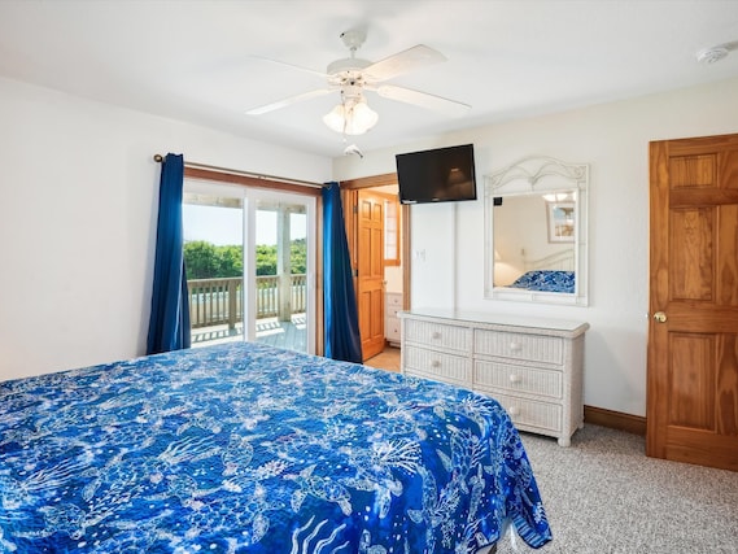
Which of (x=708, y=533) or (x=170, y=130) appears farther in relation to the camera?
(x=170, y=130)

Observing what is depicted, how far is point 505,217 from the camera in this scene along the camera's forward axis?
12.6ft

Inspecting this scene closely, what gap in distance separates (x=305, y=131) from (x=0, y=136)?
220 cm

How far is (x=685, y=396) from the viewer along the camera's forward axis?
278 centimetres

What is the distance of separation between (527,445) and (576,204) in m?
1.88

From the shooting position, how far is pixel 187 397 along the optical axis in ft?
5.71

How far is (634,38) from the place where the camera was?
2.31 m

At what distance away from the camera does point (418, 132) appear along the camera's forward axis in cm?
410

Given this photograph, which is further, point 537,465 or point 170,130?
point 170,130

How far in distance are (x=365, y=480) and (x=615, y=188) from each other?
3110mm

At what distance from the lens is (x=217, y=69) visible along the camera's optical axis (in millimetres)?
2619

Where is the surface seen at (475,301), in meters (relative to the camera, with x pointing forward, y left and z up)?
(4.03, -0.98, -0.23)

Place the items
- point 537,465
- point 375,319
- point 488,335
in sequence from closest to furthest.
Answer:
point 537,465
point 488,335
point 375,319

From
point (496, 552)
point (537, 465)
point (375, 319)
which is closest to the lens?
point (496, 552)

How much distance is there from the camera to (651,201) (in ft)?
9.27

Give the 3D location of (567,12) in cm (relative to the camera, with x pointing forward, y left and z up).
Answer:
(206, -93, 124)

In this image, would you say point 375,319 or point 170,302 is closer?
point 170,302

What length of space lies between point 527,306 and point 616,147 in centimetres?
140

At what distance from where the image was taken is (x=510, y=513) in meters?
1.71

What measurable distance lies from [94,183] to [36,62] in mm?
859

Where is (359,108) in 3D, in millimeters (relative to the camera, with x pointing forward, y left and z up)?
(2292, 50, 889)

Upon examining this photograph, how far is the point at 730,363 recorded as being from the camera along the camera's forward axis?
2661mm

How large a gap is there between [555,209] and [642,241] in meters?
0.66
